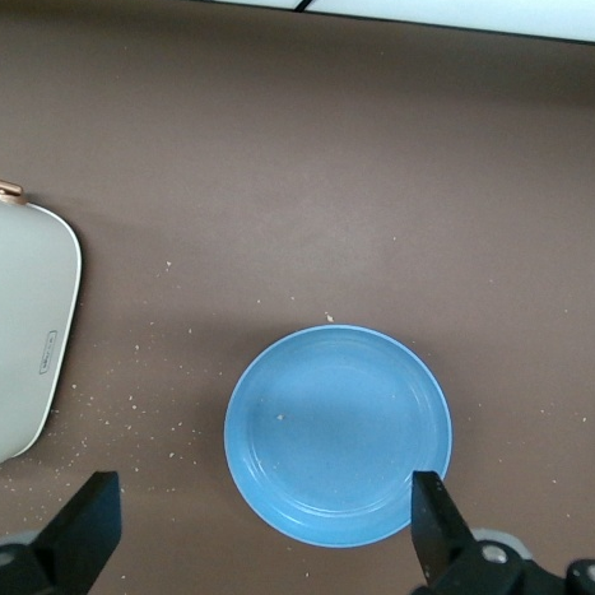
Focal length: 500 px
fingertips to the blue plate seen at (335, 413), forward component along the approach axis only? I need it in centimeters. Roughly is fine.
28cm more.
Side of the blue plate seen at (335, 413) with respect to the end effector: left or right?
Confirmed: right.
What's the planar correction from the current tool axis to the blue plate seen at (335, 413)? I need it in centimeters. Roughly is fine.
Move the gripper 4cm to the right and 7cm down.
